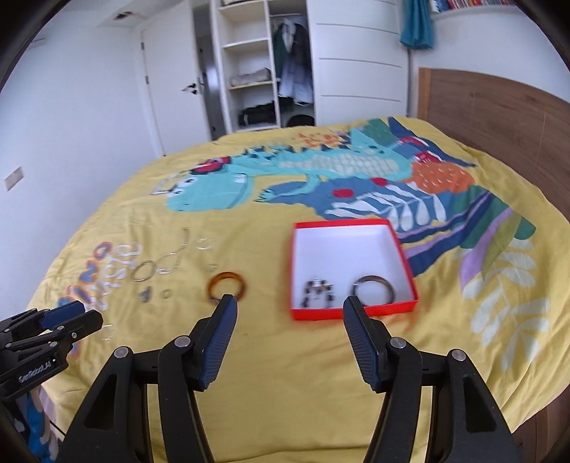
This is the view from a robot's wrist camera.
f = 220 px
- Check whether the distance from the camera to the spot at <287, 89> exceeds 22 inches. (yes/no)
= Yes
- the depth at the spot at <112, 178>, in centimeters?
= 149.0
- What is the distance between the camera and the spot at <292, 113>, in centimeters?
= 184.4
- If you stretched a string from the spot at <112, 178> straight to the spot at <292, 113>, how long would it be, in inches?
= 72.1
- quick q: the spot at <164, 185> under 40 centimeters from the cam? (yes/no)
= No
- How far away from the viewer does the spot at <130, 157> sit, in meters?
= 1.710
